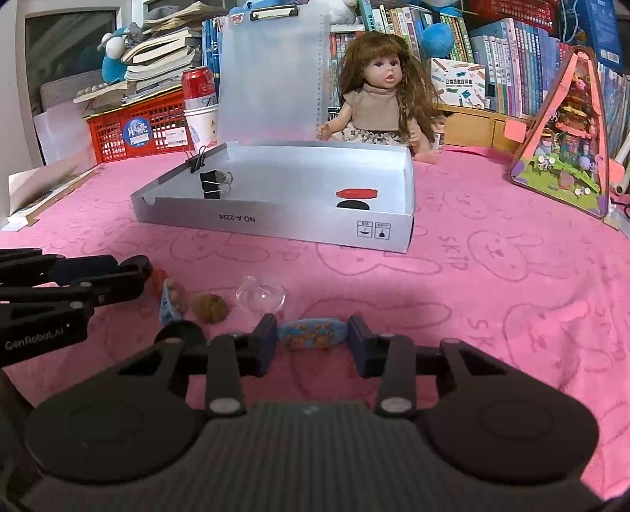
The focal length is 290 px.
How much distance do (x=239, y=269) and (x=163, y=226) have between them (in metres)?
0.13

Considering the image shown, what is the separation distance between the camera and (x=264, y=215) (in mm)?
250

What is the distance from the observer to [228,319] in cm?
18.2

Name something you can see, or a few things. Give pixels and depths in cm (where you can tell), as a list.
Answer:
- box [276, 223]: 25.1 cm
- glass dish [262, 297]
- oval blue patterned hair clip [313, 334]: 14.8 cm

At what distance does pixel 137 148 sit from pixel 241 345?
736 millimetres

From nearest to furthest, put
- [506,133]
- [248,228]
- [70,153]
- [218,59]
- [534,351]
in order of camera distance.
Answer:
[534,351], [248,228], [506,133], [218,59], [70,153]

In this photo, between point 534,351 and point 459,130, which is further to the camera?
point 459,130

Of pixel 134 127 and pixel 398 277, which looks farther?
pixel 134 127

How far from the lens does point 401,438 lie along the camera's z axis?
0.04 metres

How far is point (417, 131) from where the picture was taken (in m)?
0.43

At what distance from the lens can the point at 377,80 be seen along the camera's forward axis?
1.377 feet

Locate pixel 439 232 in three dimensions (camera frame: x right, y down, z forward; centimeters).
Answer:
(12.2, -1.8, 26.2)

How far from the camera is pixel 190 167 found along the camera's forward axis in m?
0.39

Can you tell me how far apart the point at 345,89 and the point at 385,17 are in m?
0.22

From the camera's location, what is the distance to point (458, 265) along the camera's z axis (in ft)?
0.72

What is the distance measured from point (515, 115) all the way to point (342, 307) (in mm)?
595

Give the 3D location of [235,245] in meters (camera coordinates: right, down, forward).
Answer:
(-0.067, -0.005, 0.253)

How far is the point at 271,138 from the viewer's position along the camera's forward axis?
0.52 metres
